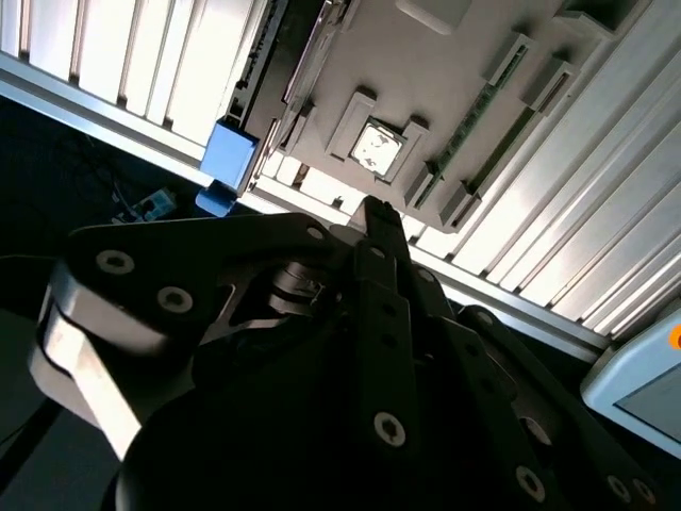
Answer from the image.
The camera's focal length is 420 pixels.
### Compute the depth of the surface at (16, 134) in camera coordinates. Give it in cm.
Its depth is about 123.7 centimeters.

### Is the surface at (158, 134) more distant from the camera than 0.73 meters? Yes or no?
no

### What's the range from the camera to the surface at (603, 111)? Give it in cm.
I'd estimate 32.4 centimeters.

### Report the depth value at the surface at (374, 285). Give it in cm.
The camera is 10.1 centimeters from the surface at (374, 285).

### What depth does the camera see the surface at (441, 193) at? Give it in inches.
Close to 14.1 inches.

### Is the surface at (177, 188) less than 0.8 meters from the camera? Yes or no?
no

